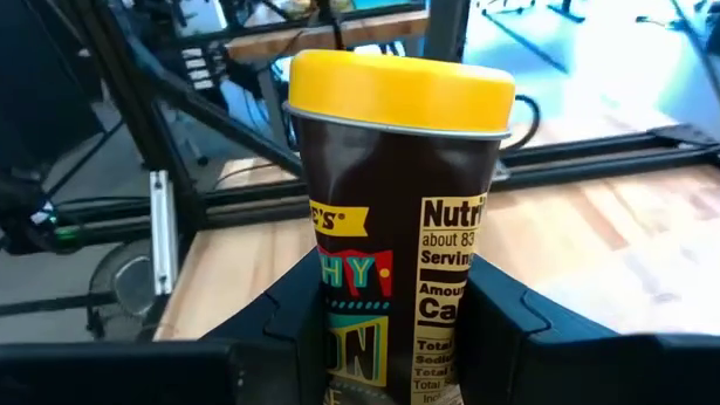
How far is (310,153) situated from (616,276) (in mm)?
441

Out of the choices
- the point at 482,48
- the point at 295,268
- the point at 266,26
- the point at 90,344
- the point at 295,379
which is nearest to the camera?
the point at 90,344

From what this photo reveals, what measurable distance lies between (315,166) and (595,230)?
0.484 metres

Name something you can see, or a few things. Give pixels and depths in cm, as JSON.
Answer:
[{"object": "canister", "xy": [391, 213], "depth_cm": 6.9}]

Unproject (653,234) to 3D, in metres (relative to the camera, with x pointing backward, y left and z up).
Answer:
(-0.440, -0.339, -0.037)

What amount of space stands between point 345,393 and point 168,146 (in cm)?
45.3

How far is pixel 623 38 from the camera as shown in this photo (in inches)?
131.03

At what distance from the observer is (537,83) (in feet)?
9.095

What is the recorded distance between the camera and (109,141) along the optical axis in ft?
9.626

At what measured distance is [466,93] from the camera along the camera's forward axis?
0.060m

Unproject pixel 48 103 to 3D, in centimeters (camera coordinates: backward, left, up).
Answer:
(-258.0, 216.9, 68.8)

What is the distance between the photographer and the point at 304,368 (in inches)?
2.69

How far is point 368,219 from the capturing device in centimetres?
6.9

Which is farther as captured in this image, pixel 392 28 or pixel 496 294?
pixel 392 28

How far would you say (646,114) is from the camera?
63.5 centimetres

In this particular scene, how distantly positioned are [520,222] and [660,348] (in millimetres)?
479

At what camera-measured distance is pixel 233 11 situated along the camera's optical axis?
1.636 metres

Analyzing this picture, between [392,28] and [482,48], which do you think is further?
[482,48]
